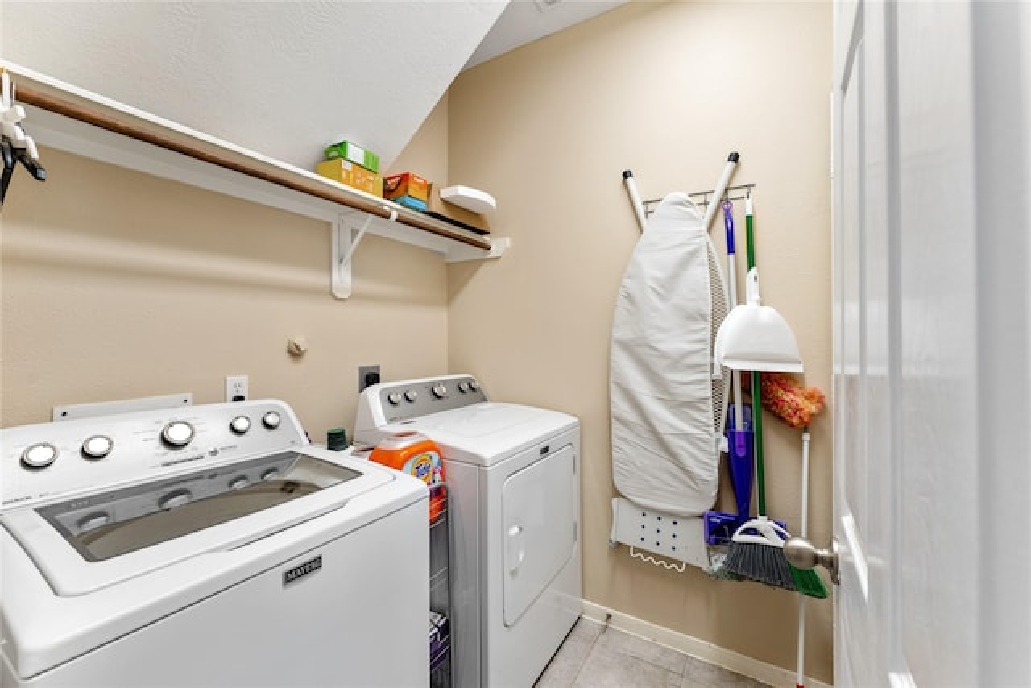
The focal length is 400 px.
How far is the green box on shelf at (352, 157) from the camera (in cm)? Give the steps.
Endpoints: (324, 149), (380, 164)
Actual size ≈ 22.7 cm
Size in pixels = √((380 − 324)² + (164 − 149)²) = 58 px
Distance from the camera = focal length × actual size / size in pixels = 400 × 22.7 / 58 = 156.6 cm
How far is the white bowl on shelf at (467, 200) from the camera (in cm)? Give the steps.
Endpoints: (440, 188), (496, 208)
Actual size ≈ 29.8 cm
Size in pixels = √((496 − 440)² + (208 − 188)²) = 59 px
Distance from the camera = focal length × actual size / size in pixels = 400 × 29.8 / 59 = 202.0 cm
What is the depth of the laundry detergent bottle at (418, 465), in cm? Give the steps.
Endpoints: (378, 443), (445, 513)
Actual size ≈ 31.8 cm
Size in pixels = √((445 − 378)² + (513 − 443)²) = 97 px
Distance from the camera = focal length × actual size / size in pixels = 400 × 31.8 / 97 = 131.1 cm
